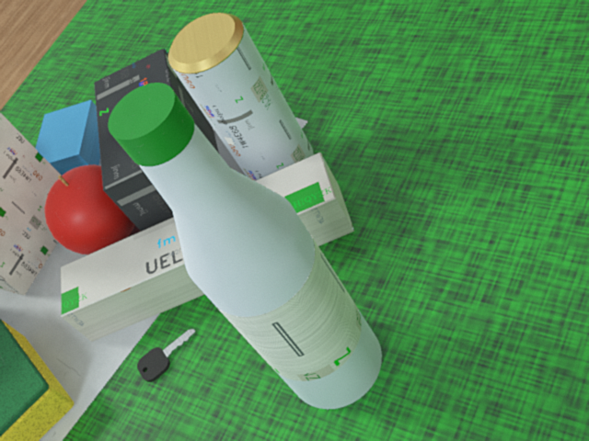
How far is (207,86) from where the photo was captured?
494 millimetres

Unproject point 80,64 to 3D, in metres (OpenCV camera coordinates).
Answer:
(-0.215, -0.157, 0.789)

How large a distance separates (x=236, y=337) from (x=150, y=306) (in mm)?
71

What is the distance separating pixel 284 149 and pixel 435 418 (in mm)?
213

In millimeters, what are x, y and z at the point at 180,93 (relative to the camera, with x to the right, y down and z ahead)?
(-86, -96, 592)

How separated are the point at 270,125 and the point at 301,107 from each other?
0.103 m

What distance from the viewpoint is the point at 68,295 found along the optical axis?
0.545m

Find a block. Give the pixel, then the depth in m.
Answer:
(70, 137), 0.675 m

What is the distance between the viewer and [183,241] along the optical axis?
35.8 centimetres

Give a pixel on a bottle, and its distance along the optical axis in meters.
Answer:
(251, 254), 0.353 meters

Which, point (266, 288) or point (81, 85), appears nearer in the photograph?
point (266, 288)

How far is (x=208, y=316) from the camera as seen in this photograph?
21.24 inches

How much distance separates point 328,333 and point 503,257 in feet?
0.445

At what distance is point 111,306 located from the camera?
21.25 inches

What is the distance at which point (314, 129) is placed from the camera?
1.993 ft

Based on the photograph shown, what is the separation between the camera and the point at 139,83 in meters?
0.589

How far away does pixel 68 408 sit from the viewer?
53.3 centimetres

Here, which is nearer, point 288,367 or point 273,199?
point 273,199

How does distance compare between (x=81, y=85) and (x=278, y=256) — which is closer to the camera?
(x=278, y=256)
